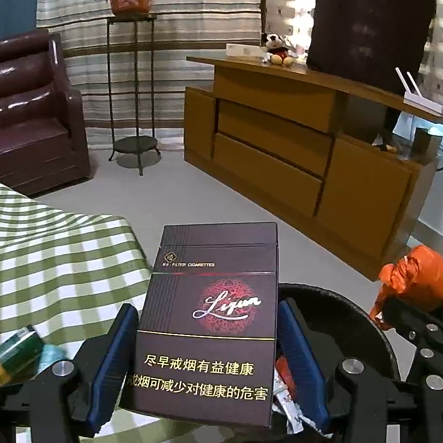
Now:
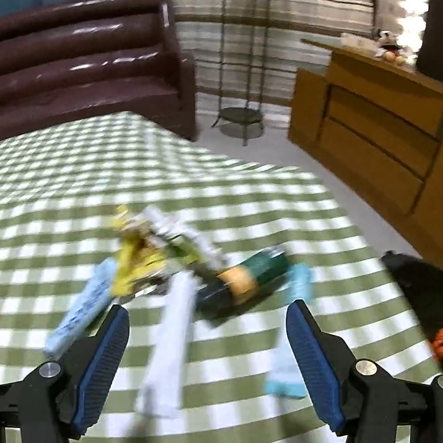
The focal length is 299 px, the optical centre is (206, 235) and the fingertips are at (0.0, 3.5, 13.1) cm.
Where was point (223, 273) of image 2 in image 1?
out of view
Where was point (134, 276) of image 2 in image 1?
out of view
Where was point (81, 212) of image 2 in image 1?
out of view
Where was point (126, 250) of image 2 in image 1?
out of view
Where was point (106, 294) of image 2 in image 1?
out of view
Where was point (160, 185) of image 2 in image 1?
out of view
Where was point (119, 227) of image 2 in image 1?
out of view
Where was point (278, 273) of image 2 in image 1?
[28, 357]
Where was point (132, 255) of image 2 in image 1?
out of view
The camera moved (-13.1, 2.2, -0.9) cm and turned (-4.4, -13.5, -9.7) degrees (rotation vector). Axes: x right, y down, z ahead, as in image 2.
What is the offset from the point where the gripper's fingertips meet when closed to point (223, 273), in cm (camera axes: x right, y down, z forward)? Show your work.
Match in image 1: out of view, so can't triangulate
Estimated depth ≈ 18.5 cm
Right of the camera = (x - centre x) × depth / focal length = (223 - 206) × 18.5 / 299 = 1.1 cm
Down from the camera = (y - centre y) × depth / focal length = (273 - 235) × 18.5 / 299 = 2.4 cm
Offset = (right, down, depth) - fingertips = (1.1, 2.4, 18.5) - (0.0, 3.5, 13.1) = (1.1, -1.1, 5.4) cm
Between the fingers? no
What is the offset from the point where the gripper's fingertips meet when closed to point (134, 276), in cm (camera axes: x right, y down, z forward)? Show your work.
Match in image 1: out of view, so can't triangulate
Estimated depth ≈ 19.3 cm
Right of the camera ≈ -4.8 cm
Down from the camera ≈ 2.7 cm
Offset = (right, down, depth) - fingertips = (-4.8, 2.7, 19.3) - (0.0, 3.5, 13.1) = (-4.8, -0.8, 6.2) cm
Between the fingers? no
